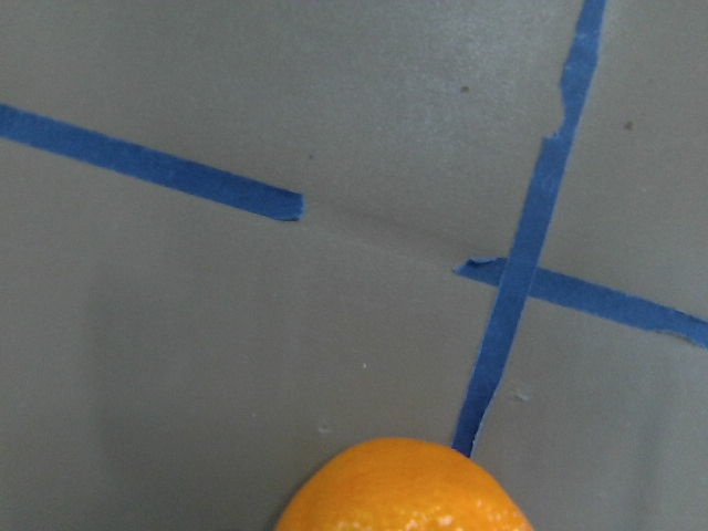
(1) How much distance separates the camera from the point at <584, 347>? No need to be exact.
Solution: 17 centimetres
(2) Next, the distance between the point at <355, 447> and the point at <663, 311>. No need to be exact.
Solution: 11 centimetres
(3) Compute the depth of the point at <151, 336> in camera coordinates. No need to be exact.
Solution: 16 centimetres
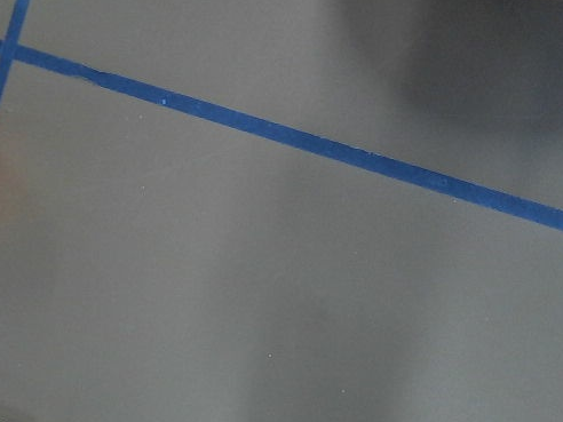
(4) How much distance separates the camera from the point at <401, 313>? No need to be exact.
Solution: 29 centimetres
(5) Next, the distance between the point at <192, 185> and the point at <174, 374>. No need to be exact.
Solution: 11 centimetres
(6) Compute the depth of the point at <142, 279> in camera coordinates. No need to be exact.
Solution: 33 centimetres
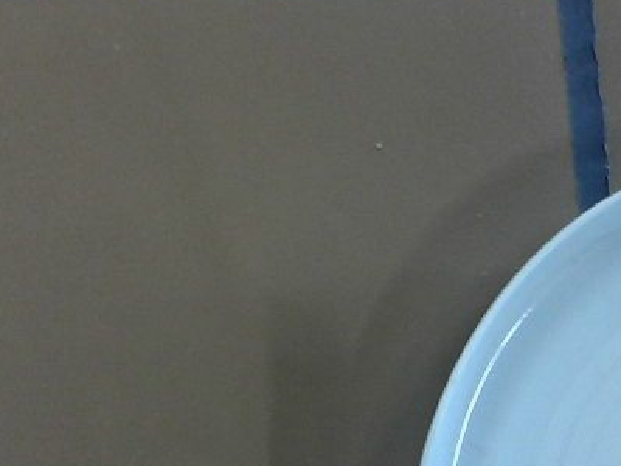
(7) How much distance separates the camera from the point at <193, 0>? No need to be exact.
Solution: 18 centimetres
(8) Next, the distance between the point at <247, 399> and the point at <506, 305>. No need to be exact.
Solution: 7 centimetres
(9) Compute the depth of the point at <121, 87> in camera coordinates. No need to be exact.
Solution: 18 centimetres
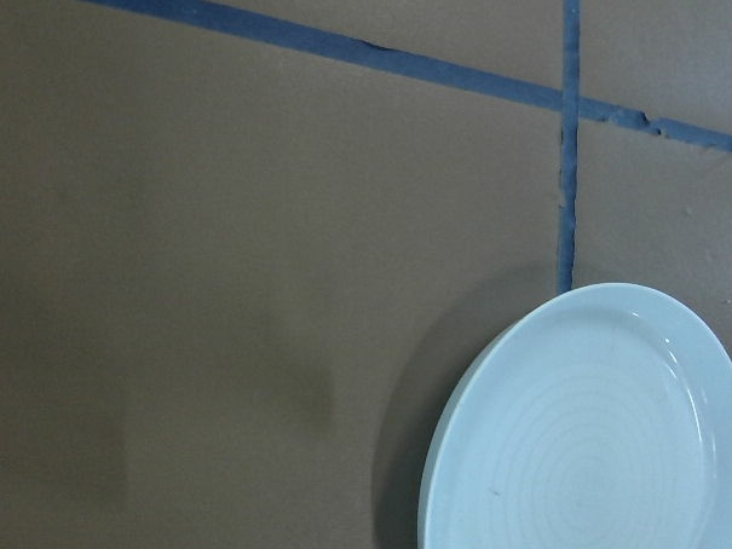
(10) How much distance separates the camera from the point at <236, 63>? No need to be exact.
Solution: 20 centimetres
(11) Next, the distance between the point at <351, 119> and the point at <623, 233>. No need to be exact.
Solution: 15 centimetres
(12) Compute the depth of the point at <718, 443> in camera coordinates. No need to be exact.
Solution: 28 centimetres
